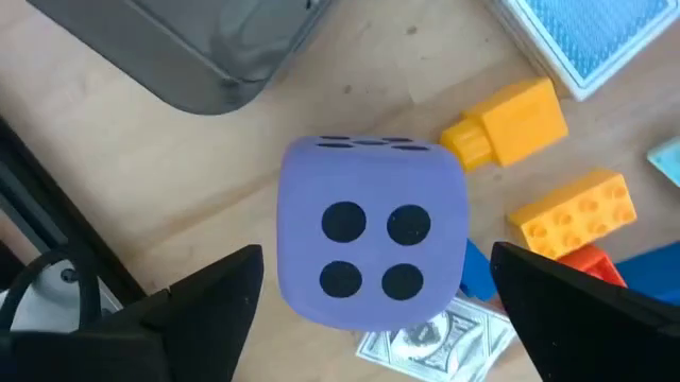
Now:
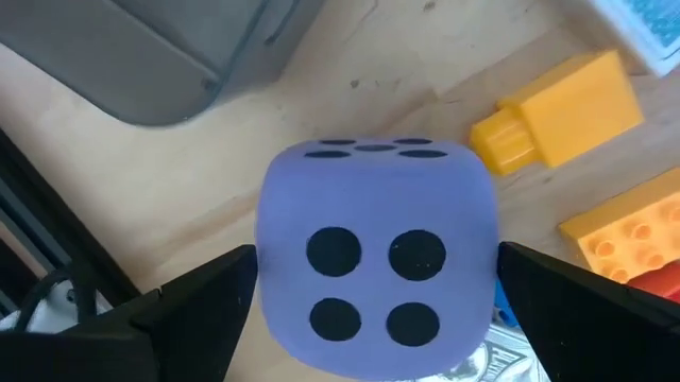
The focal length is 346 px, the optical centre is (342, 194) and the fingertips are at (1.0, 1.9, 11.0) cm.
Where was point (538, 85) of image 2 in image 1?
[494, 101]
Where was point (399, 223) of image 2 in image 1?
[396, 199]
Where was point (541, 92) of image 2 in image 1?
[496, 107]
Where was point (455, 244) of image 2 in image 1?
[438, 218]
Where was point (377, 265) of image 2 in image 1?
[378, 233]
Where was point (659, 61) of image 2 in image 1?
[579, 89]
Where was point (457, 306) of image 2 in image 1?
[437, 267]
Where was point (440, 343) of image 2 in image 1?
[422, 297]
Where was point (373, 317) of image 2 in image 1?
[371, 277]
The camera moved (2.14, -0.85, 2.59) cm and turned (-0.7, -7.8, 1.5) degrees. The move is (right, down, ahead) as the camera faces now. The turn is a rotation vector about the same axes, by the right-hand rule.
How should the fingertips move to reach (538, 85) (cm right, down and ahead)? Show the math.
Same point in image 1: (494, 101)
Lens distortion: small
Without the rotation = (494, 101) rotated by (0.7, 7.8, -1.5) degrees = (552, 85)
Parallax in x = 552 - 538 = 14 px
Pixels from centre = 552 - 342 = 210 px
Depth = (focal length · move right - pixels from centre · move ahead) / parallax = (346 · 2.14 - 210 · 2.59) / 14 = (740.44 - 543.9) / 14 = 196.54 / 14 = 14.0 cm
Right of the camera = (x - centre x) · depth / focal length = (538 - 342) · 14.0 / 346 = 7.9 cm
Down from the camera = (y - centre y) · depth / focal length = (85 - 194) · 14.0 / 346 = -4.4 cm
From the fingertips = (right, down, depth) - fingertips = (7.9, -4.4, 14.0) - (1.0, 1.9, 11.0) = (6.9, -6.3, 3.0) cm
Is that point where the fingertips would close? no
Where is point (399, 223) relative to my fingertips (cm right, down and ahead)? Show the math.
Same point in image 1: (396, 199)
Lens distortion: small
Without the rotation = (396, 199) rotated by (0.7, 7.8, -1.5) degrees = (446, 193)
Parallax in x = 446 - 399 = 47 px
Pixels from centre = 446 - 342 = 104 px
Depth = (focal length · move right - pixels from centre · move ahead) / parallax = (346 · 2.14 - 104 · 2.59) / 47 = (740.44 - 269.36) / 47 = 471.08 / 47 = 10.0 cm
Right of the camera = (x - centre x) · depth / focal length = (399 - 342) · 10.0 / 346 = 1.6 cm
Down from the camera = (y - centre y) · depth / focal length = (223 - 194) · 10.0 / 346 = 0.8 cm
From the fingertips = (right, down, depth) - fingertips = (1.6, 0.8, 10.0) - (1.0, 1.9, 11.0) = (0.6, -1.1, -1.0) cm
Is that point where the fingertips would close? maybe
